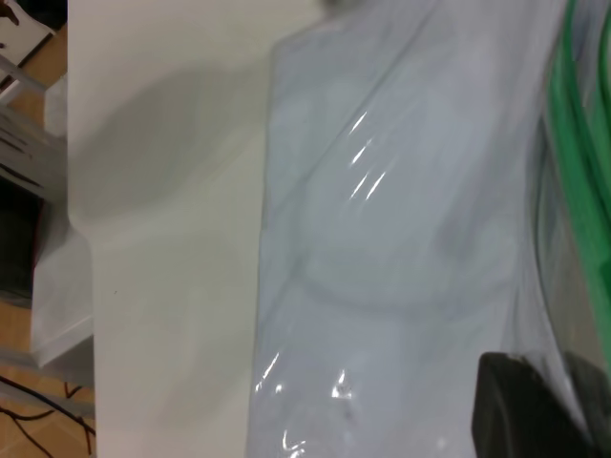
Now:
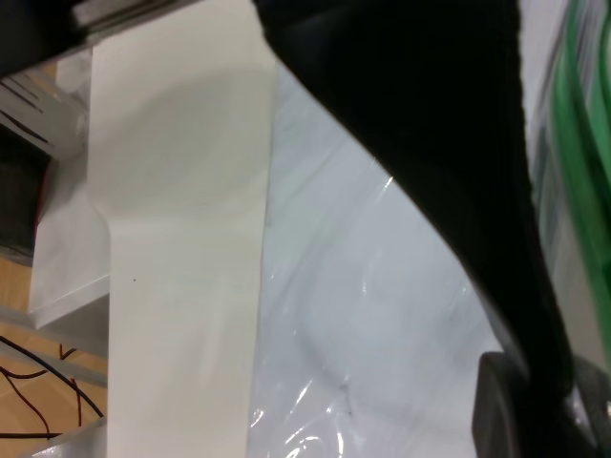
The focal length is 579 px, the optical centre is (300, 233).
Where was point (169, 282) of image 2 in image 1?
[148, 291]
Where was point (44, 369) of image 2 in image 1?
[52, 409]
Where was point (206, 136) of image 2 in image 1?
[175, 153]
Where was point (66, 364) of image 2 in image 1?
[72, 402]
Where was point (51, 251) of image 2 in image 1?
[49, 291]
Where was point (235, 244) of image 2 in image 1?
[206, 248]
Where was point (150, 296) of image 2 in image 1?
[131, 305]
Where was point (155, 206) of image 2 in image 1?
[131, 222]
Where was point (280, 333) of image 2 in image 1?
[250, 323]
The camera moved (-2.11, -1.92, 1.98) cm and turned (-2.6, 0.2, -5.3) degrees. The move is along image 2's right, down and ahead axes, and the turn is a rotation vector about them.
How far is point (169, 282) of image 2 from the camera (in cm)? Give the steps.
Same point in image 1: (148, 291)
Lens distortion: small
Corrected for the turn = (148, 291) rotated by (2.6, -0.2, 5.3) degrees = (143, 250)
Parallax in y = 250 - 282 = -32 px
Pixels from centre = 250 - 233 = 17 px
Depth = (focal length * move down - pixels from centre * move ahead) / parallax = (579 * (-1.92) - 17 * 1.98) / (-32) = (-1111.68 - 33.66) / (-32) = -1145.34 / (-32) = 35.8 cm
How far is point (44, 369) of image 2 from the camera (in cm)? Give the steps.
Same point in image 1: (52, 409)
Lens distortion: small
Corrected for the turn = (52, 409) rotated by (2.6, -0.2, 5.3) degrees = (39, 358)
Parallax in y = 358 - 369 = -11 px
Pixels from centre = 358 - 233 = 125 px
Depth = (focal length * move down - pixels from centre * move ahead) / parallax = (579 * (-1.92) - 125 * 1.98) / (-11) = (-1111.68 - 247.5) / (-11) = -1359.18 / (-11) = 123.6 cm
